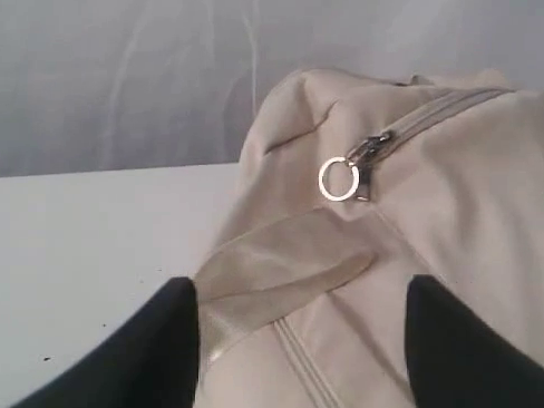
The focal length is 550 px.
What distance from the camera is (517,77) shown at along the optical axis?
62.6 centimetres

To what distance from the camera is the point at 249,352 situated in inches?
12.59

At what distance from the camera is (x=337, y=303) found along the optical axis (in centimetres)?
33.0

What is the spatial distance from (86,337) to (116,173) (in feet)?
0.586

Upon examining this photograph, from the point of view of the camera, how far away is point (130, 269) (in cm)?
42.7

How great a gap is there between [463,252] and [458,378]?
0.270 metres

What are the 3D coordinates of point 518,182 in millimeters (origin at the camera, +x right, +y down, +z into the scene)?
(165, -15, 363)

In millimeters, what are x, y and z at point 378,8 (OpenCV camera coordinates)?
(104, -190, 521)

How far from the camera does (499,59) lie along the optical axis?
0.601 meters

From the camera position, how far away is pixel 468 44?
1.890 feet

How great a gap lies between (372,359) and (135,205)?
0.862 ft

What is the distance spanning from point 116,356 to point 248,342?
0.798 feet

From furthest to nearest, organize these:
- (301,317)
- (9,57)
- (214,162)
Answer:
1. (214,162)
2. (9,57)
3. (301,317)

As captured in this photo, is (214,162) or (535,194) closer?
(535,194)

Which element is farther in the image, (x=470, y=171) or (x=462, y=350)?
(x=470, y=171)

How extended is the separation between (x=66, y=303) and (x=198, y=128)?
238 mm

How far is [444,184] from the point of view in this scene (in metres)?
0.356

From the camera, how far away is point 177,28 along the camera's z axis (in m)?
0.492

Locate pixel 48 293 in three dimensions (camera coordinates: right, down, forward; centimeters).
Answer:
(-15.9, 6.3, 40.6)

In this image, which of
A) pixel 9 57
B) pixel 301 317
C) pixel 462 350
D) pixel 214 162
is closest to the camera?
pixel 462 350

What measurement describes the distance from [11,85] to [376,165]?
341 mm

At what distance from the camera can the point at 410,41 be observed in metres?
0.557

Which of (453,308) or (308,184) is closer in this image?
(453,308)
